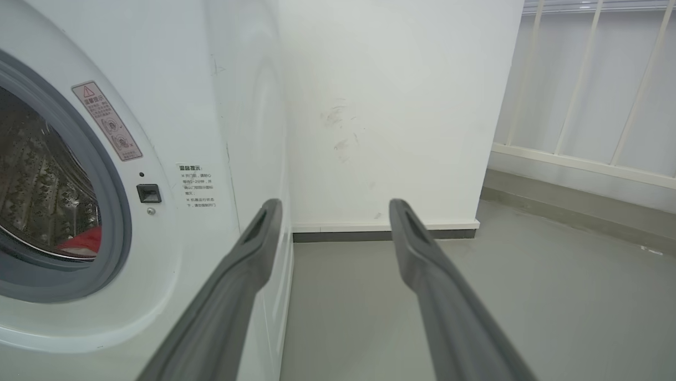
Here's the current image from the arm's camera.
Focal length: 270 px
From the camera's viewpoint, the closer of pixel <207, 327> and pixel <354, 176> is pixel <207, 327>.
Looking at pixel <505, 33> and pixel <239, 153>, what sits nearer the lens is pixel <239, 153>.
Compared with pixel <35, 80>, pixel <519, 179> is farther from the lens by 49.1 inches.
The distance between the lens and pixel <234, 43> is 11.9 inches.
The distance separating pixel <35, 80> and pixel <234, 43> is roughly 7.8 inches.
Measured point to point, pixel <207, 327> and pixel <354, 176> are 35.6 inches apart.
